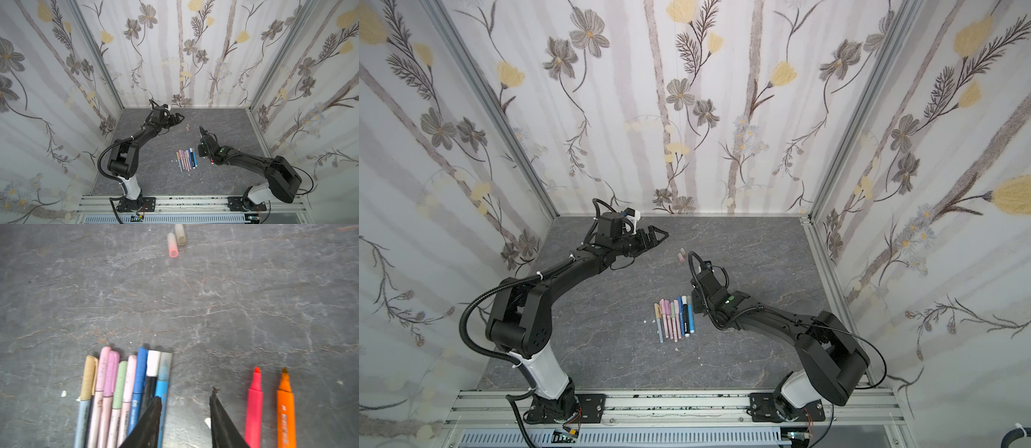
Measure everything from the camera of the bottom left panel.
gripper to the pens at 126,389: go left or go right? left
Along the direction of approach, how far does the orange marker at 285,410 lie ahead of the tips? 2.8 cm
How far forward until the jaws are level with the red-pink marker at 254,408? 3.2 cm
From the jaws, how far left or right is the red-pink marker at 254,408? right 8.2 cm
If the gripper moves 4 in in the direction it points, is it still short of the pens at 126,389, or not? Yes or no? no
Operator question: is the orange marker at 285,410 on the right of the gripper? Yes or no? yes
